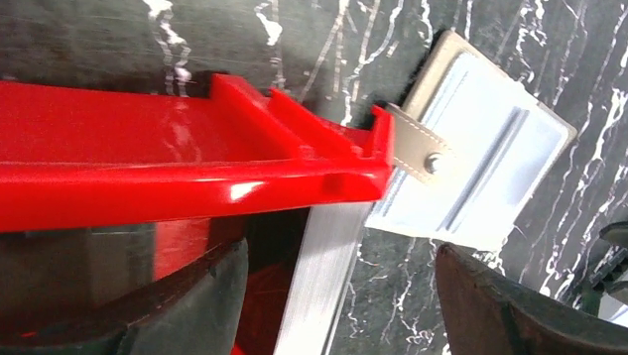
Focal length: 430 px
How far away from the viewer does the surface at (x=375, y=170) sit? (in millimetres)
roughly 103 mm

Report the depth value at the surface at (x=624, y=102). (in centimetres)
roughly 31.6 cm

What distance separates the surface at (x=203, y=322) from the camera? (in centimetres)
roughly 10.3 cm

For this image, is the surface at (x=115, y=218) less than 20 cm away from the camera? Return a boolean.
true

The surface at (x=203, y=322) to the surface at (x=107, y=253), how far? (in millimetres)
roughly 80 mm

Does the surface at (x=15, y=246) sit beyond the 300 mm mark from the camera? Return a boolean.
false

